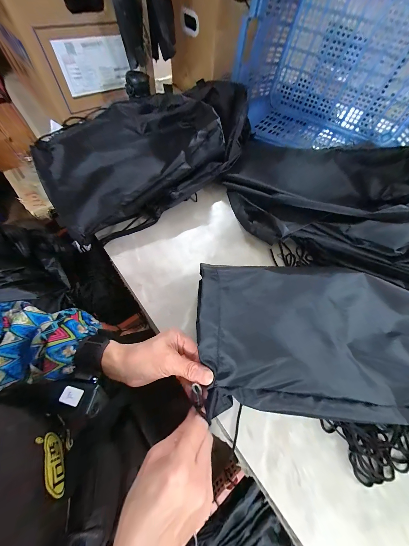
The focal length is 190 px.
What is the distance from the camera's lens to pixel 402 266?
394 mm

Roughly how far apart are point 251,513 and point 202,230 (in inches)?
30.35

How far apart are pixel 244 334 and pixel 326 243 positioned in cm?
32.1

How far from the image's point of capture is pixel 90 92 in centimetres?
53.3

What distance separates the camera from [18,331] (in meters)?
0.25

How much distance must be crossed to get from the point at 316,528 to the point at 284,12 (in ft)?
3.82

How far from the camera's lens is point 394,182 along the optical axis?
16.33 inches

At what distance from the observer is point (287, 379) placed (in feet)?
0.75

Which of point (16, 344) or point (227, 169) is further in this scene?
point (227, 169)

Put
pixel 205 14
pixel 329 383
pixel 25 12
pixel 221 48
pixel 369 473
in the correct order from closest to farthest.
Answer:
pixel 329 383 < pixel 369 473 < pixel 25 12 < pixel 205 14 < pixel 221 48

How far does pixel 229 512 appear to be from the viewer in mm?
529

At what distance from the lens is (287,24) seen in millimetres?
609

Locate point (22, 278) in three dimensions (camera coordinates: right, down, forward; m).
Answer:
(-0.638, 0.019, 0.675)

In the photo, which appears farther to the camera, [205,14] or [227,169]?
[205,14]

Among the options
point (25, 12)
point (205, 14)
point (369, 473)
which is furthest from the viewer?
point (205, 14)

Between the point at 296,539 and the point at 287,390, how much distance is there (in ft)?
0.68

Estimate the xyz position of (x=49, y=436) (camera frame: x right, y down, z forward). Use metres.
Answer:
(-0.195, 0.205, 0.241)

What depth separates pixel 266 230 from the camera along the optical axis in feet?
1.42

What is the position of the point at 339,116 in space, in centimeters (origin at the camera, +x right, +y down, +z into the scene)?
(50.0, -58.0, 71.5)

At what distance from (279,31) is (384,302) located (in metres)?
0.86

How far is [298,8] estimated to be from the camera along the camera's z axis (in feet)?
1.94

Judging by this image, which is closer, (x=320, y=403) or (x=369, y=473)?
(x=320, y=403)

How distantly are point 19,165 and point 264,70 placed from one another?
117.8cm
